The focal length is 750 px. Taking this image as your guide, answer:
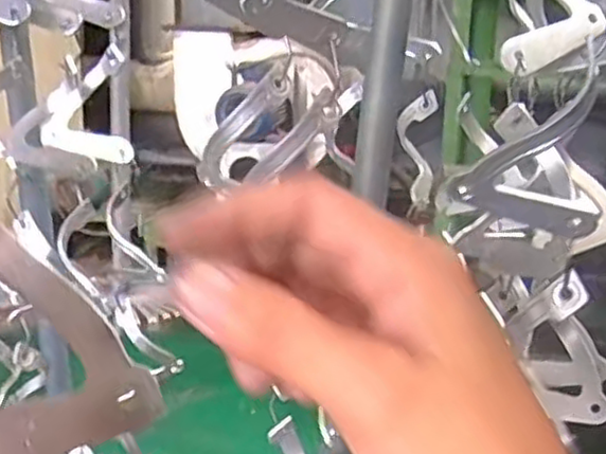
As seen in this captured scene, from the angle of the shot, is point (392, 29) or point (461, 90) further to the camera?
point (461, 90)

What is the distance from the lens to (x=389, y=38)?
0.469 meters

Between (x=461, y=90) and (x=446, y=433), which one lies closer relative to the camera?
(x=446, y=433)

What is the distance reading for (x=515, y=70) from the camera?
0.383 meters

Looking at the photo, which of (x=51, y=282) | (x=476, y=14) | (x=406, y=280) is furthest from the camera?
(x=476, y=14)

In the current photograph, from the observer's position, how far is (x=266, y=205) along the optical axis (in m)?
0.203

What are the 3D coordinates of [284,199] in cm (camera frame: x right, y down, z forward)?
(-0.5, -0.7, 20.4)

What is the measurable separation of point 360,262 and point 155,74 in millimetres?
2636

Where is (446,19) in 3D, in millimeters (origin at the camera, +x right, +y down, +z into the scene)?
(112, -162, 575)

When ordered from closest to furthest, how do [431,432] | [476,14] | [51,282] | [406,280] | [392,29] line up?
[431,432], [406,280], [51,282], [392,29], [476,14]

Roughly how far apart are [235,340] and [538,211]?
0.754ft

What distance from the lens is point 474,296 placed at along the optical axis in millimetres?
200

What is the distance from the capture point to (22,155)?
60.1cm

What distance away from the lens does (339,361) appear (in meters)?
0.177

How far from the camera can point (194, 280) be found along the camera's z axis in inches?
7.35

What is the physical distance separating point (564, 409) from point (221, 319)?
0.368m

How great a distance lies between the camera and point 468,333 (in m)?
0.190

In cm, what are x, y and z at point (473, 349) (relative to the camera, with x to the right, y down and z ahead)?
(4.3, 3.1, 18.7)

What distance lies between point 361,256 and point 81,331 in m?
0.088

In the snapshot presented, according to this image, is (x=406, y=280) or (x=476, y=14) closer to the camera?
(x=406, y=280)

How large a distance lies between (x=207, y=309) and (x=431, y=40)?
0.441 m

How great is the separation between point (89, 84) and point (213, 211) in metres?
0.453

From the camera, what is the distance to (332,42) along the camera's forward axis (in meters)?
0.396
